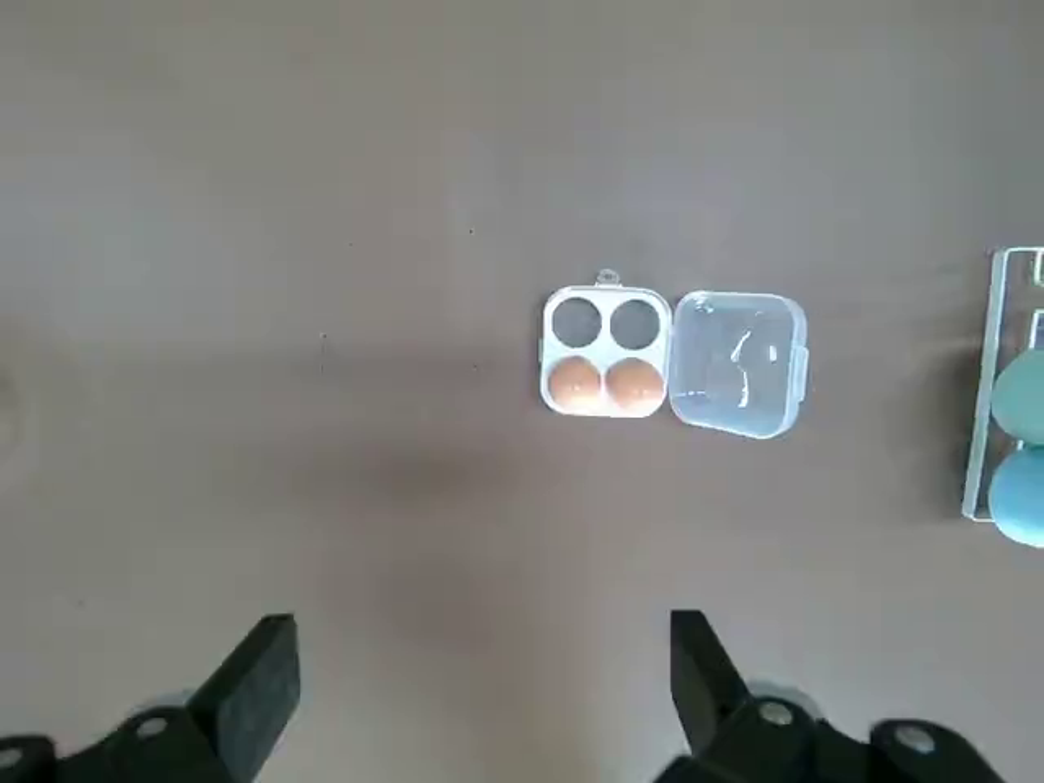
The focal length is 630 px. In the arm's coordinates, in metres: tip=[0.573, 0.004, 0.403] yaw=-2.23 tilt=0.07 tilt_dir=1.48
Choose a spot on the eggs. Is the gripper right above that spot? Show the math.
Eggs: pixel (635, 384)
Where the gripper would land: (543, 390)
Error right in the picture ≈ 0.074 m
Error up in the picture ≈ 0.007 m
Picture right, in the arm's axes = (cos(yaw), sin(yaw)) = (cos(-2.23), sin(-2.23)) = (-0.612, -0.790)
Picture up, in the arm's axes = (-sin(yaw), cos(yaw)) = (0.790, -0.612)
Move = error right * picture right + error up * picture up = 0.074 * (-0.612, -0.790) + 0.007 * (0.790, -0.612) = (-0.040, -0.063) m
Goal = tip + move = (0.573, 0.004) + (-0.040, -0.063) = (0.533, -0.059) m
Distance to move = sqrt((-0.040)^2 + (-0.063)^2) = 0.075 m
Lined up (within 0.02 m)? 0.075 >= 0.02, so no
